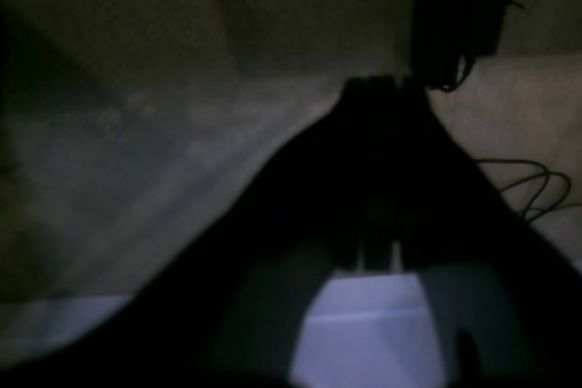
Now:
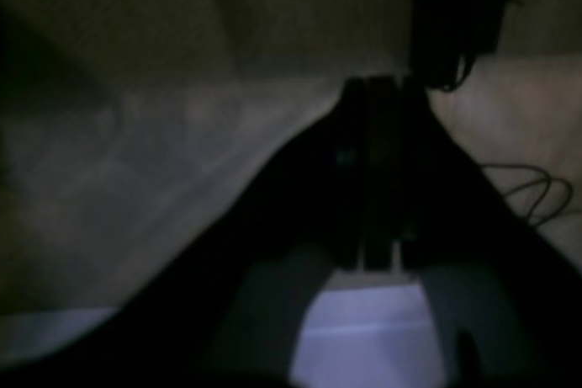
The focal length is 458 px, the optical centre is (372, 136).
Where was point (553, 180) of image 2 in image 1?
[552, 174]
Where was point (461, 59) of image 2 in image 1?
[461, 59]
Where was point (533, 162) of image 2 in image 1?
[532, 157]
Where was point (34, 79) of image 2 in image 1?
[38, 78]
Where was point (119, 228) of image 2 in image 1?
[124, 221]
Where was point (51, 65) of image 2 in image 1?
[55, 64]
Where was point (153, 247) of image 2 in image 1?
[158, 238]
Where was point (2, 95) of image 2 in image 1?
[7, 94]
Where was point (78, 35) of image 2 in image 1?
[81, 36]
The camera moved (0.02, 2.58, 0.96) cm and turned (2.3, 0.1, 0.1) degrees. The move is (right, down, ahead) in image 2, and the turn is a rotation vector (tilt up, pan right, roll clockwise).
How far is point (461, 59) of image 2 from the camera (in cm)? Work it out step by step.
In image 1: (461, 59)
Lens distortion: small
With the camera's turn undone = (461, 59) rotated by (-2.3, -0.1, -0.1) degrees = (460, 78)
Shift in y = 78 - 59 = 19 px
Pixels from centre = 78 - 136 = -58 px
Depth = (focal length * move down - pixels from centre * move ahead) / shift = (458 * 2.58 - (-58) * 0.96) / 19 = (1181.64 - (-55.68)) / 19 = 1237.32 / 19 = 65.1 cm
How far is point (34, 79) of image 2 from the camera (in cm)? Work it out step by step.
In image 1: (38, 78)
Lens distortion: small
With the camera's turn undone = (38, 78) rotated by (-2.3, -0.1, -0.1) degrees = (38, 97)
Shift in y = 97 - 79 = 18 px
Pixels from centre = 97 - 136 = -39 px
Depth = (focal length * move down - pixels from centre * move ahead) / shift = (458 * 2.58 - (-39) * 0.96) / 18 = (1181.64 - (-37.44)) / 18 = 1219.08 / 18 = 67.7 cm
